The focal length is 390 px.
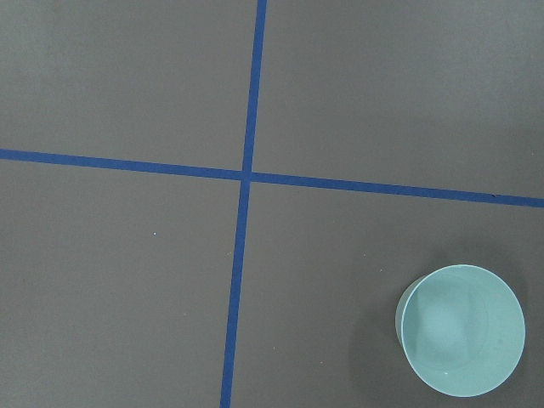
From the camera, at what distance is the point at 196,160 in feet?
1.349

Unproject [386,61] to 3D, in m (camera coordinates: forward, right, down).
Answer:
(0.433, 0.126, -0.158)

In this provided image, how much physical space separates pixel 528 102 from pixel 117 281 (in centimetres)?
48.4

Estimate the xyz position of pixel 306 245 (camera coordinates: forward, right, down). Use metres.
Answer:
(0.411, 0.036, 0.041)

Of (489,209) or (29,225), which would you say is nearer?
(29,225)

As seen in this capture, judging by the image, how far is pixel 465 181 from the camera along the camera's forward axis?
1.406 ft

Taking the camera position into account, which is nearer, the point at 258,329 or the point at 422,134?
the point at 258,329

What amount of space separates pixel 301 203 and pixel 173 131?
0.503 ft

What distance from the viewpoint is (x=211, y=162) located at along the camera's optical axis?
1.352 feet

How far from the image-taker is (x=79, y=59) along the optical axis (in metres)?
0.412

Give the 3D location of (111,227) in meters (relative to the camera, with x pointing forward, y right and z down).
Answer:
(0.399, -0.162, 0.022)

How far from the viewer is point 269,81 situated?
1.386 feet

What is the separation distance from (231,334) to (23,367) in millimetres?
204

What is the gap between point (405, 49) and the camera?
0.436 m

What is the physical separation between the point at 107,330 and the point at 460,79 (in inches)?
18.05

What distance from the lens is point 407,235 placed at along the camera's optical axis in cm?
41.9

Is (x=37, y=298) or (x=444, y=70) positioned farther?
(x=444, y=70)

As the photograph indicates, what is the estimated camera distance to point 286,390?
15.67 inches

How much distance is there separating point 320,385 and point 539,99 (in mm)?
395

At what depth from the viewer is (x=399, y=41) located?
0.437 m

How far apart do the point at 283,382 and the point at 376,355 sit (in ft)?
0.325
